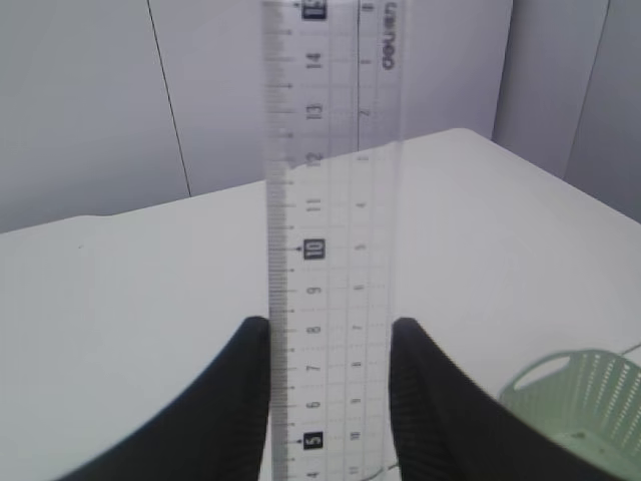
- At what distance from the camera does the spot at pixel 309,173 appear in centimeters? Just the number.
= 10.3
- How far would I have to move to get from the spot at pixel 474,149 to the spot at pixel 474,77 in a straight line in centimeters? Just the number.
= 21.3
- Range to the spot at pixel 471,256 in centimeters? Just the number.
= 74.1
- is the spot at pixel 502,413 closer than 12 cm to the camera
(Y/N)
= Y
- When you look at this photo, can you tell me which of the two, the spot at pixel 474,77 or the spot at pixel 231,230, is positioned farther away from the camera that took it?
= spot at pixel 474,77
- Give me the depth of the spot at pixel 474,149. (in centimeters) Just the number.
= 104.7
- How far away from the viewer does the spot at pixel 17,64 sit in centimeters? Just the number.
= 77.3
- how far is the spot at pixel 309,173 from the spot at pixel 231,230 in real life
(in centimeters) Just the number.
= 72.6
